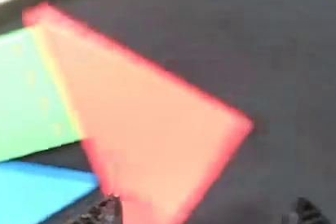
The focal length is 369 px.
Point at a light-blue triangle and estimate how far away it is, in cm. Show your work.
Location: (26, 199)
Edges: (12, 161), (46, 219)
Span in the image = sqrt((46 - 12)^2 + (219 - 161)^2) = 67 px
Real span ≈ 2.4 cm
Depth = focal length * real span / span in the image = 369 * 2.4 / 67 = 13.2 cm
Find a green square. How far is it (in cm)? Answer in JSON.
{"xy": [1, 92], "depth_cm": 11.7}
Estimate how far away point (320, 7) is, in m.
0.116
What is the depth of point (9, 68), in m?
0.113
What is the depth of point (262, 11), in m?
0.116
